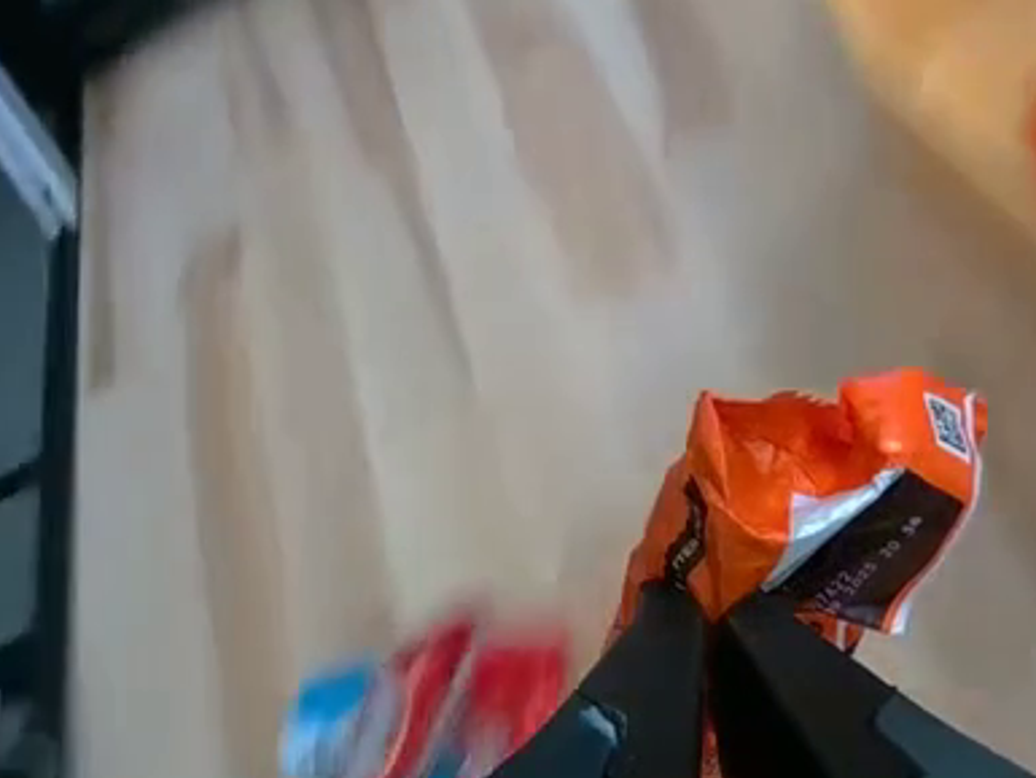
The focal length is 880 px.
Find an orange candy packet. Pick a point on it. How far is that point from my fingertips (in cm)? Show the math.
Where the fingertips would meet: at (723, 630), depth ≈ 10.9 cm
Orange candy packet: at (819, 488), depth ≈ 10.4 cm
Ahead = object depth - fingertip depth = 10.4 - 10.9 = -0.5 cm
Right of the fingertips ≈ 1.1 cm
Down from the fingertips ≈ -1.8 cm
Distance = sqrt(ahead^2 + right^2 + down^2) = sqrt((-0.5)^2 + 1.1^2 + (-1.8)^2) = 2.2 cm
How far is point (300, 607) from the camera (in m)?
0.300
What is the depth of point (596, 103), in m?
0.344
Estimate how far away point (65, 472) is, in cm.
37.5
